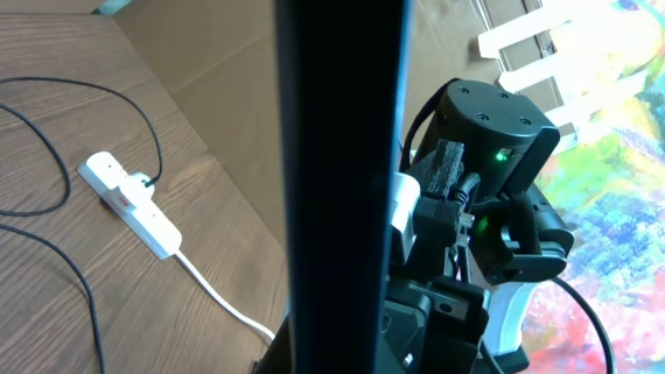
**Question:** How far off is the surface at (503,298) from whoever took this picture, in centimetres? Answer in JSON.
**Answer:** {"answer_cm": 33.3}

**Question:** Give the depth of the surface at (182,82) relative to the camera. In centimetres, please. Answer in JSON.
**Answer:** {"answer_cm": 93.4}

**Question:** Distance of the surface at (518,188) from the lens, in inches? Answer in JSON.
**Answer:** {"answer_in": 9.7}

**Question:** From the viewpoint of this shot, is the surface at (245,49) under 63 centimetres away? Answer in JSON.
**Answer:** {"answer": false}

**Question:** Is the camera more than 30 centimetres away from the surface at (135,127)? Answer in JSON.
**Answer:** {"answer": true}

